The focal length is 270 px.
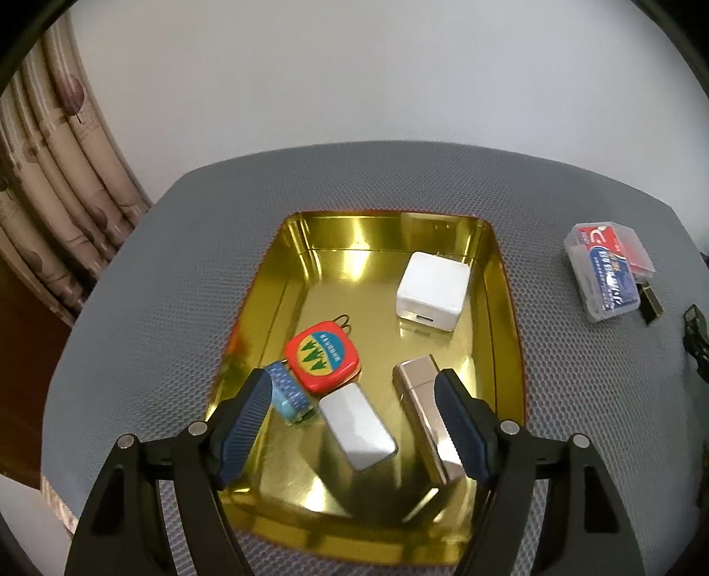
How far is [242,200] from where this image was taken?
0.344m

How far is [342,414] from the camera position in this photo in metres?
0.159

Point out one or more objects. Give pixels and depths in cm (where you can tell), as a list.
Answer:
- silver lighter-like bar [428, 412]: 14.4 cm
- gold tin tray [505, 288]: 16.6 cm
- red tape measure [321, 357]: 17.8 cm
- white block [357, 426]: 15.5 cm
- blue-red label [607, 270]
- white charger cube [432, 286]: 19.0 cm

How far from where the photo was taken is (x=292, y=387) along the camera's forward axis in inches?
6.26

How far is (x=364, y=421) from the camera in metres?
0.157

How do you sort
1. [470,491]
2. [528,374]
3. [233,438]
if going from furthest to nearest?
[528,374], [470,491], [233,438]

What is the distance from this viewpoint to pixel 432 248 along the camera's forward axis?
0.781 feet

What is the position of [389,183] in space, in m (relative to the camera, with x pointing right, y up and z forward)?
(0.045, 0.147, 0.323)

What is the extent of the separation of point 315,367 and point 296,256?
4.23 inches

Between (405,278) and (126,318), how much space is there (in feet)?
1.050

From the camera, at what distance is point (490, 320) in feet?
0.637

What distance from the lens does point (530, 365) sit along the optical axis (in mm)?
175

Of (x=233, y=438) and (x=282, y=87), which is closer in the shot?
(x=233, y=438)

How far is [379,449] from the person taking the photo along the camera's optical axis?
146 mm

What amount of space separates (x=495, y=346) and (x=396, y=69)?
39.7cm

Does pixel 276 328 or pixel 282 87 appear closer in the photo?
pixel 276 328

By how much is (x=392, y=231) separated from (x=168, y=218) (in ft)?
1.217

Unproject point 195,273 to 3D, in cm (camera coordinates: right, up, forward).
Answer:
(-17.9, 2.9, 27.1)
